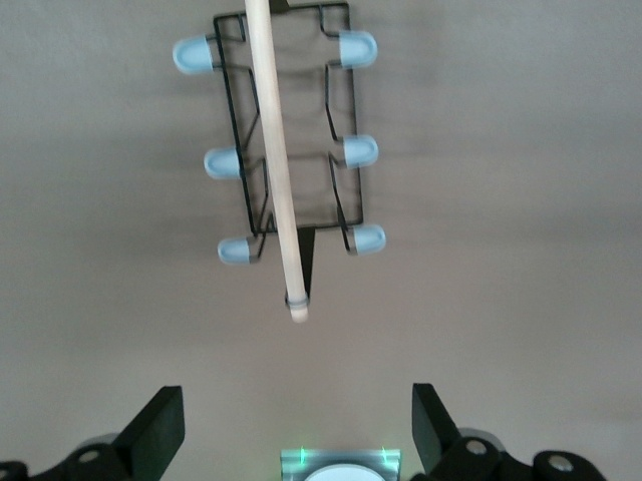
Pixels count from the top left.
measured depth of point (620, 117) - 0.413m
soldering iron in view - 0
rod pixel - (277, 159)
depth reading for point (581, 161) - 0.432m
